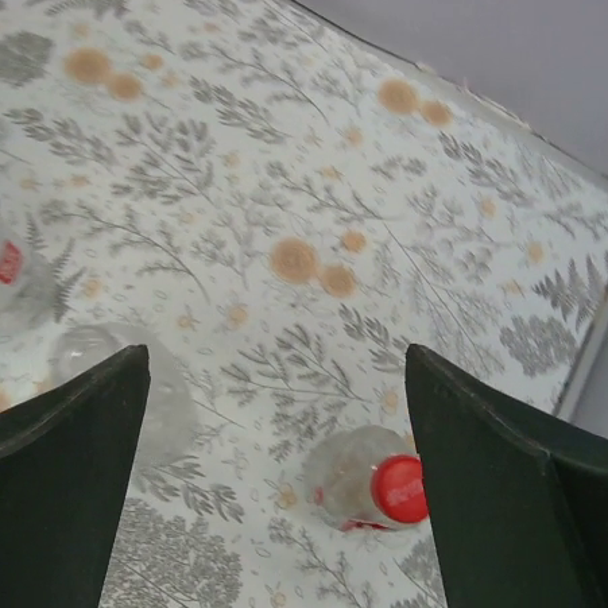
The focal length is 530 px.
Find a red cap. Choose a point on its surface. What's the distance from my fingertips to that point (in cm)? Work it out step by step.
Where the fingertips would meet: at (275, 358), depth: about 14.9 cm
Red cap: at (398, 479), depth: about 24.6 cm
Ahead = object depth - fingertip depth = 24.6 - 14.9 = 9.7 cm
Right of the fingertips: about 5.6 cm
Down from the fingertips: about 6.9 cm
Straight-line distance = sqrt(ahead^2 + right^2 + down^2) = sqrt(9.7^2 + 5.6^2 + 6.9^2) = 13.2 cm
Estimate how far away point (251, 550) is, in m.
0.372
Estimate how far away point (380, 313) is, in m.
0.439
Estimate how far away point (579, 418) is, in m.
0.443
